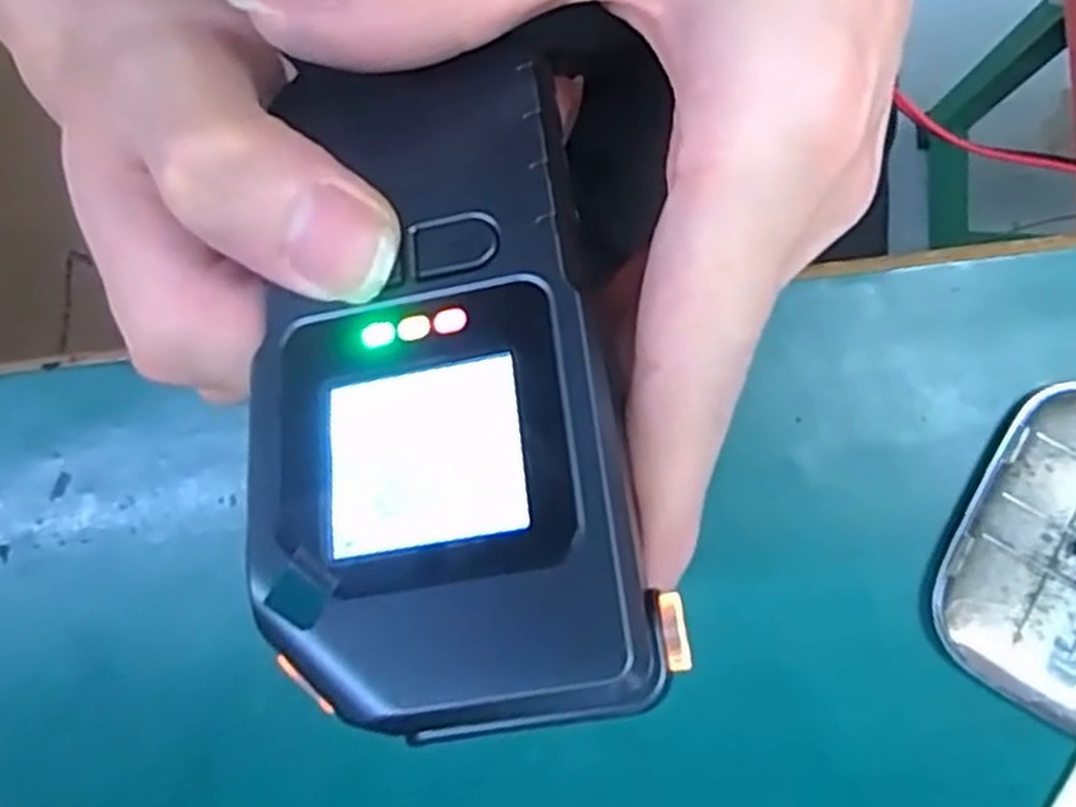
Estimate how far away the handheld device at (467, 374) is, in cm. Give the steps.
Edges: (401, 72), (494, 733)
Real size ~ 10.4 cm
Size in pixels = sqrt((494 - 401)**2 + (733 - 72)**2) = 668 px
Focal length ~ 900 px
Distance = focal length * real size / size in pixels = 900 * 10.4 / 668 = 14.0 cm
